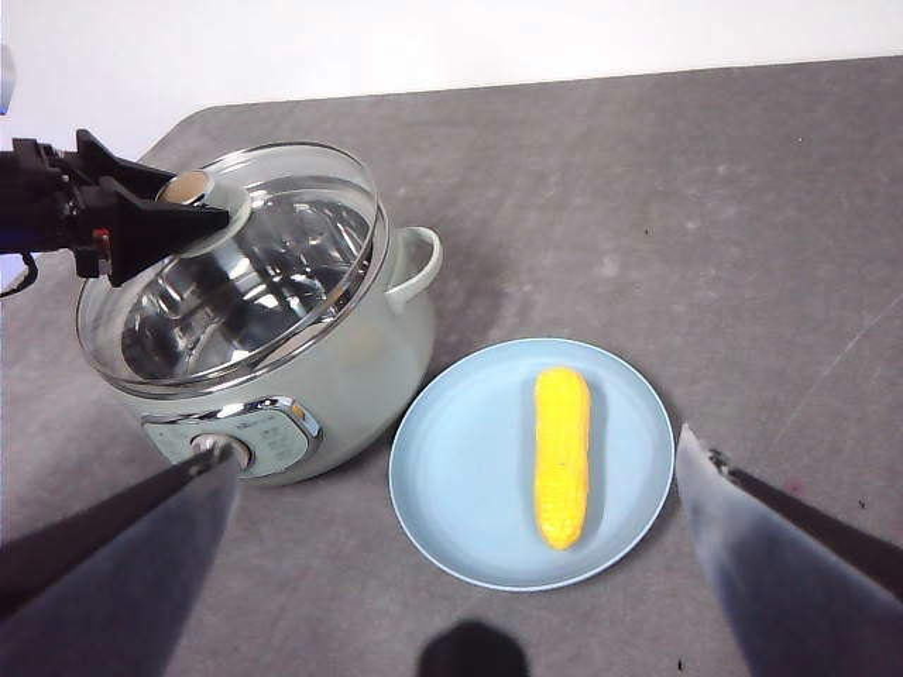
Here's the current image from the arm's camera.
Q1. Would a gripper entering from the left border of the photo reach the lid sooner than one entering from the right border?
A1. yes

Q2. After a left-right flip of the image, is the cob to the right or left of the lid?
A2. left

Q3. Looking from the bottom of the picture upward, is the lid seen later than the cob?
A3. yes

